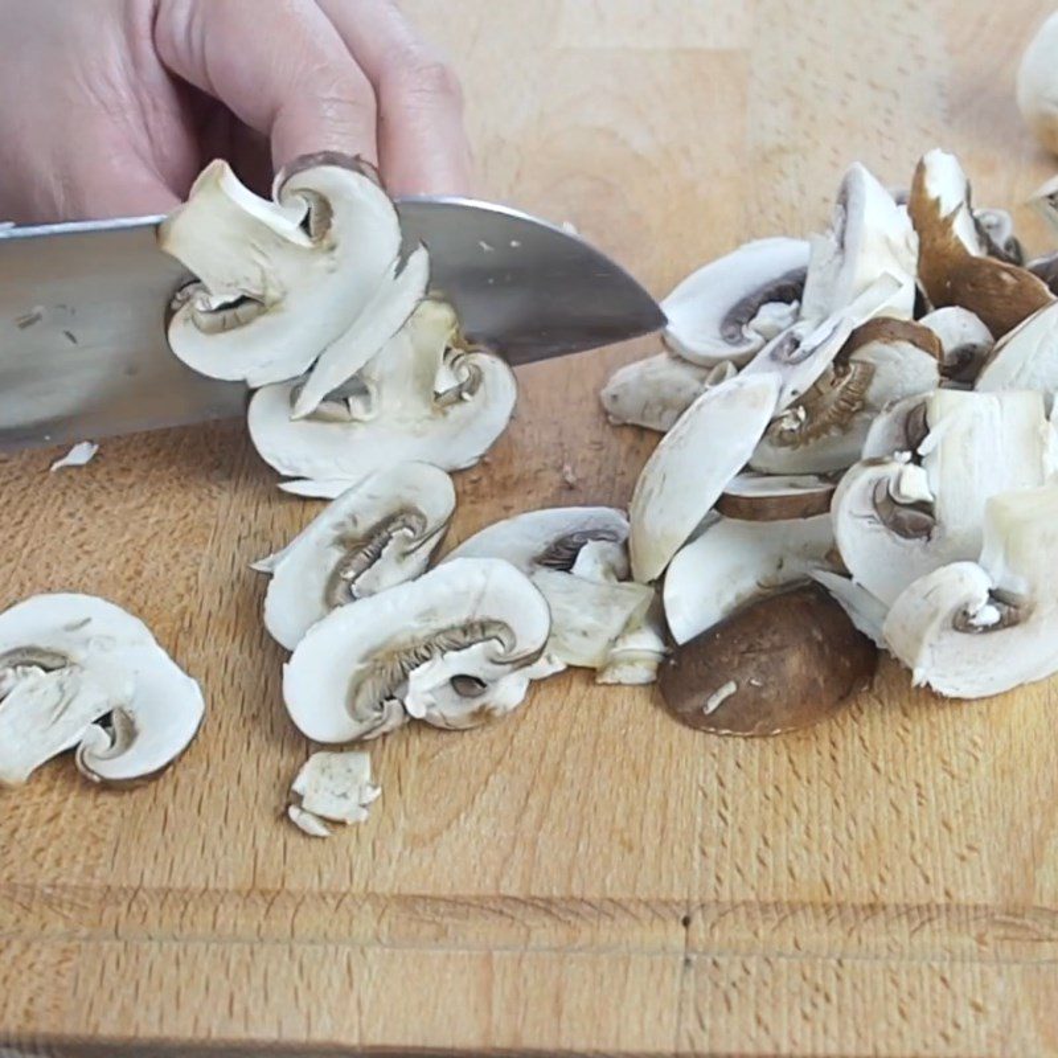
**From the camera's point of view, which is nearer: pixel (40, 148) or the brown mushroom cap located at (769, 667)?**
the brown mushroom cap located at (769, 667)

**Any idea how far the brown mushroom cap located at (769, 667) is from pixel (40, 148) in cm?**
19.1 cm

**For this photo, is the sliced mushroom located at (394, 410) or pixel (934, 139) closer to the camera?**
the sliced mushroom located at (394, 410)

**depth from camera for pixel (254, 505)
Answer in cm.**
49.2 cm

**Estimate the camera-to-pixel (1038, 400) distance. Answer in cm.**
43.8 cm

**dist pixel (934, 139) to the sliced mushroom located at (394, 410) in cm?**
15.0 cm

